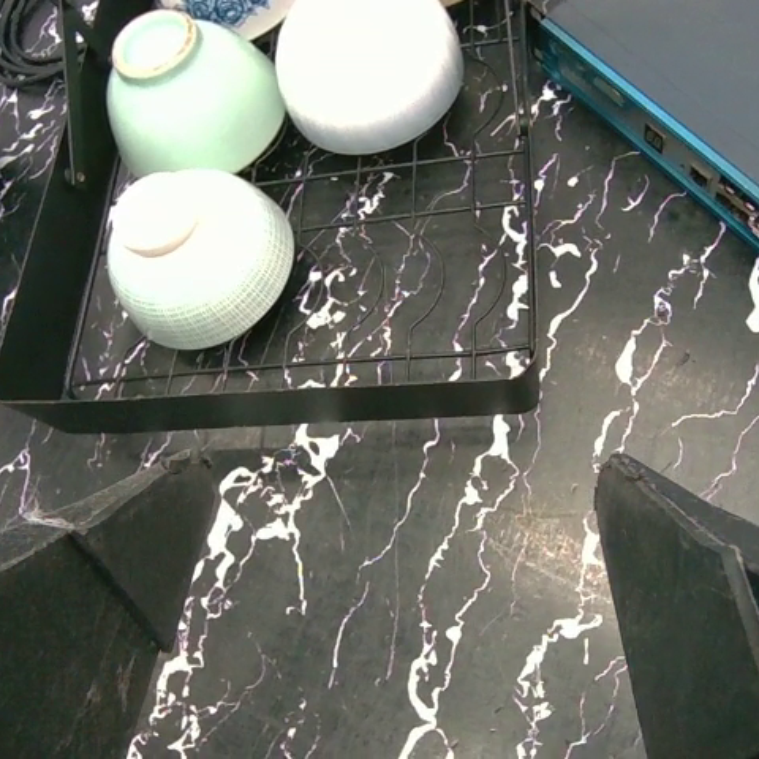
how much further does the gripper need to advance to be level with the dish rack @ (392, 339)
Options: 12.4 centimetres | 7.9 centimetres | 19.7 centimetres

19.7 centimetres

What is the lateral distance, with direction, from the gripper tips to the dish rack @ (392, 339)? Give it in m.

left 0.014 metres

